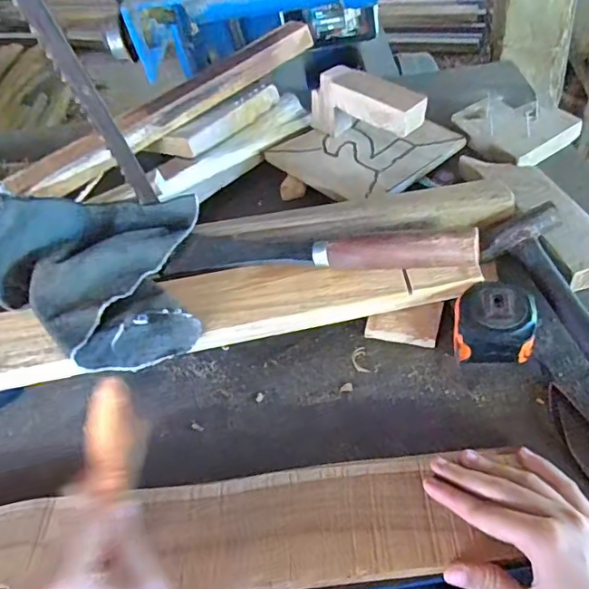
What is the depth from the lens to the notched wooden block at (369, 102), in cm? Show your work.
Opposite edges: (312, 91), (423, 123)
Real size parallel to the image plane ~ 12.5 cm
Apparent size = sqrt((423 - 312)**2 + (123 - 91)**2) = 116 px
Focal length ~ 520 px
Distance = focal length * real size / apparent size = 520 * 12.5 / 116 = 56.0 cm
